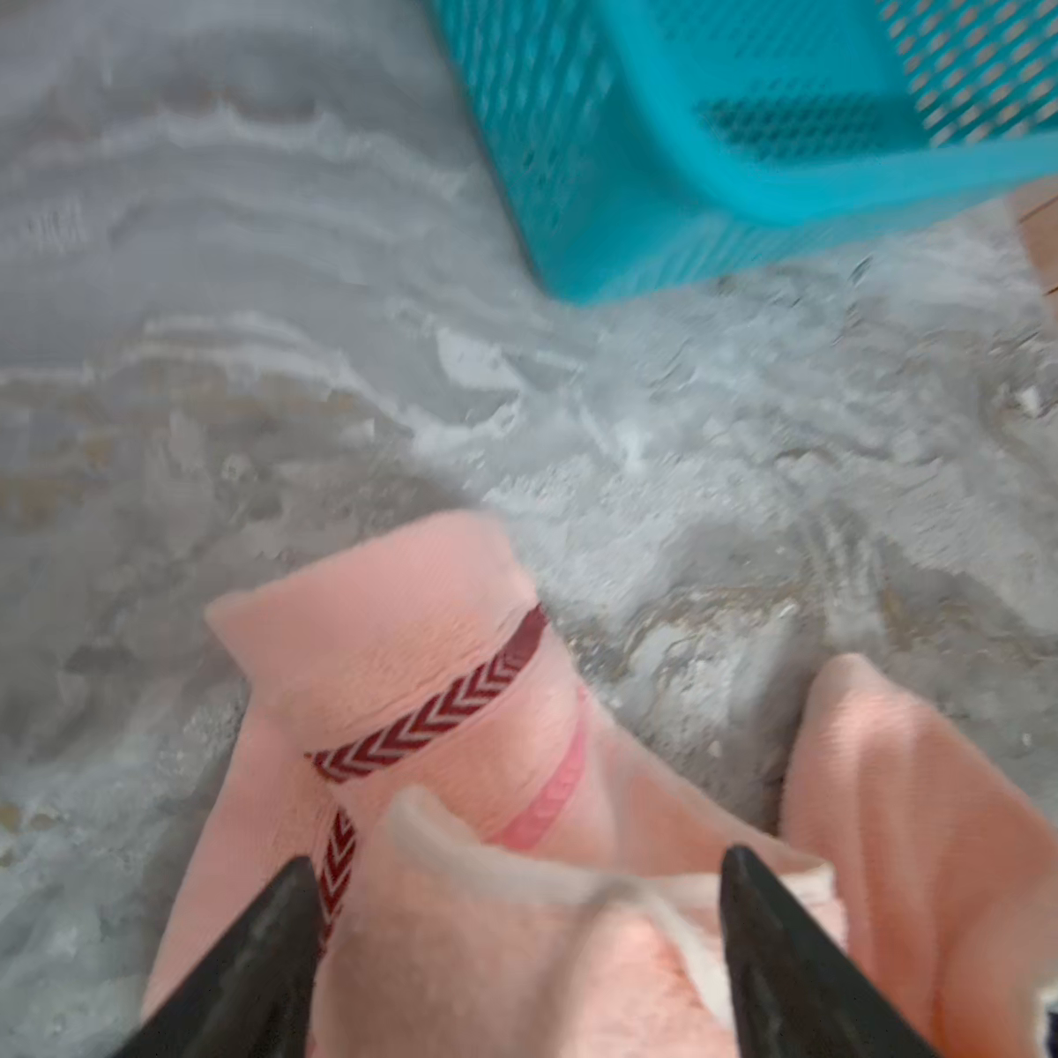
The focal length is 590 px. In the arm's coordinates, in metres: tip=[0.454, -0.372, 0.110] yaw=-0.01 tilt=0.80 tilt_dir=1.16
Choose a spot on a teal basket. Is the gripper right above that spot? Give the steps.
Teal basket: pixel (834, 120)
Where the gripper would land: (394, 805)
Error right in the image ≈ 0.224 m
Error up in the image ≈ 0.320 m
Image right, in the arm's axes = (cos(yaw), sin(yaw)) = (cos(-0.01), sin(-0.01)) = (1.000, -0.010)
Image up, in the arm's axes = (-sin(yaw), cos(yaw)) = (0.010, 1.000)
Move = error right · image right + error up · image up = 0.224 · (1.000, -0.010) + 0.320 · (0.010, 1.000) = (0.227, 0.318) m
New position = tip + move = (0.454, -0.372) + (0.227, 0.318) = (0.681, -0.054) m
Length of the move = √(0.227² + 0.318²) = 0.391 m
Lined up (within 0.02 m)? 0.391 ≥ 0.02, so no
